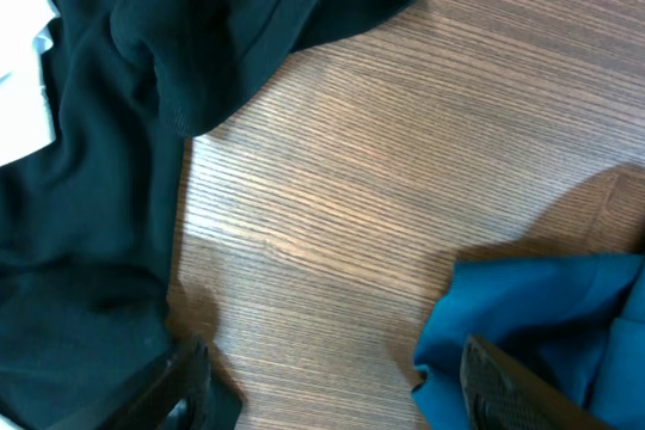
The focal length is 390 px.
To place the black garment at (159, 63) at the deep-blue garment at (604, 320), the robot would have to move it horizontally to the right in the image.
Along the image's vertical axis, the deep-blue garment at (604, 320) is displaced from the white garment at (5, 124) in this direction: down.
Left/right direction to push the white garment at (5, 124) to the deep-blue garment at (604, 320): right.
Sliding the black garment at (159, 63) over to the deep-blue garment at (604, 320) would move it in the image in this vertical direction: down.
